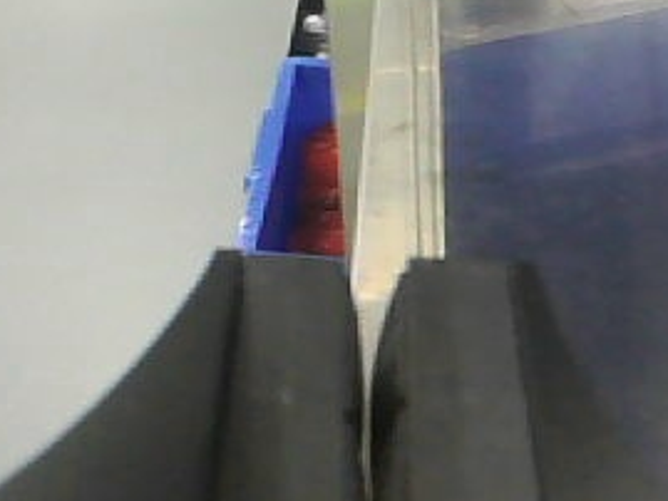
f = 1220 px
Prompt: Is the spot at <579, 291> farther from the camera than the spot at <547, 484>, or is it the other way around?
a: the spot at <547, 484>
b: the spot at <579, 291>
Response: b

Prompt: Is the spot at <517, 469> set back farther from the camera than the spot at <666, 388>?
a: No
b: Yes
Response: a

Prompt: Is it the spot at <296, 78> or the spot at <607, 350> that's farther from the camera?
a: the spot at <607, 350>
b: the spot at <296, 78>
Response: b

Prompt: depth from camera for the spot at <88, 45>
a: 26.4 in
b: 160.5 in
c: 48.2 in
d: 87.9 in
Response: d

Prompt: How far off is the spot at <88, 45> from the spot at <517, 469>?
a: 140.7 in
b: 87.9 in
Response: b

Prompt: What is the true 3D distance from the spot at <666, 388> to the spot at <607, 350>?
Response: 0.8 in

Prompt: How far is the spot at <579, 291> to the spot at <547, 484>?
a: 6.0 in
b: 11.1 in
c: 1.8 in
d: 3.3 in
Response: b

